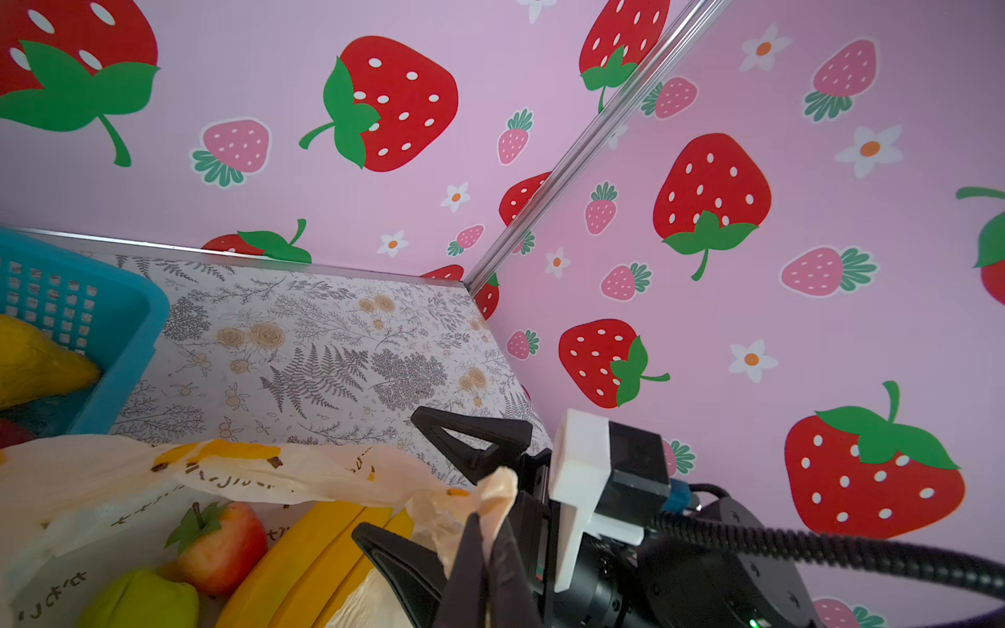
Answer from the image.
Carrying the strawberry near (602, 351) to the basket near (96, 306) means a horizontal move to the left in the frame.
The strawberry near (602, 351), compared to the green pear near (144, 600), appears on the right side in the image.
the depth move for the green pear to reach the strawberry near (602, 351), relative to the camera, is farther
Camera depth of the basket near (96, 306) relative to the strawberry near (602, 351): closer.
Sliding the green pear over to the basket near (96, 306) would move it in the image in this vertical direction: up.
Looking at the image, the strawberry near (602, 351) is positioned relative to the green pear in this vertical direction: up.
